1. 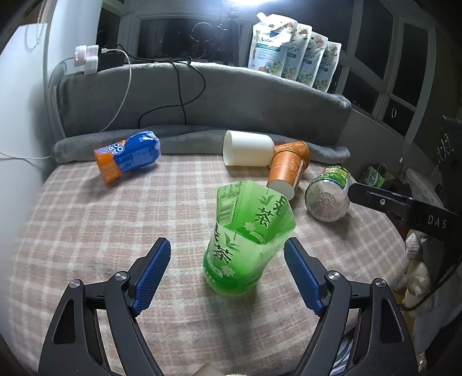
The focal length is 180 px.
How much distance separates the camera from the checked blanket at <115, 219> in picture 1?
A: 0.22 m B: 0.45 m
A
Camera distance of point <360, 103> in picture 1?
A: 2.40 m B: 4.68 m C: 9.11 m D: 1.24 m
D
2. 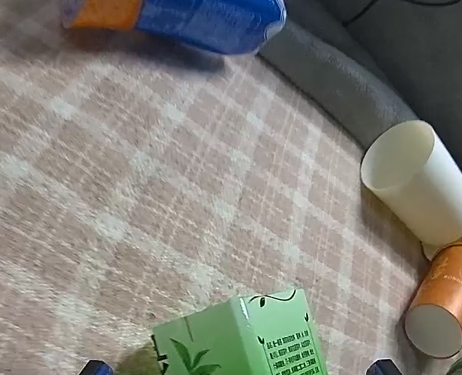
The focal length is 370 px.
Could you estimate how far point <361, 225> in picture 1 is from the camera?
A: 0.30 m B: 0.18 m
A
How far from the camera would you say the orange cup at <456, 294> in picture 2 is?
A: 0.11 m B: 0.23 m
B
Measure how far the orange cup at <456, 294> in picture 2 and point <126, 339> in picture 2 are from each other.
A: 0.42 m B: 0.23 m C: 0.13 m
B
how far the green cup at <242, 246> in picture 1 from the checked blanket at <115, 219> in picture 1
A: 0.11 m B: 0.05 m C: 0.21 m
C
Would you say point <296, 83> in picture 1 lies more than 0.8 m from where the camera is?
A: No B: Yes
A
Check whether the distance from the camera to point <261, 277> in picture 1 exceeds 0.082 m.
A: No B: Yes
B
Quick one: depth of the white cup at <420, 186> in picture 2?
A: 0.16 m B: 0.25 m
B
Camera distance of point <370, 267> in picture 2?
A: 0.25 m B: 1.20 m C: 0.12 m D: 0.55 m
A
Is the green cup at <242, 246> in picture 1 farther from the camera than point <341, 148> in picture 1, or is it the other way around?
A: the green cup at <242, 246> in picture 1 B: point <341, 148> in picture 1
B
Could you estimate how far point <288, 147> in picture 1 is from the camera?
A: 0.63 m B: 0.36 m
B
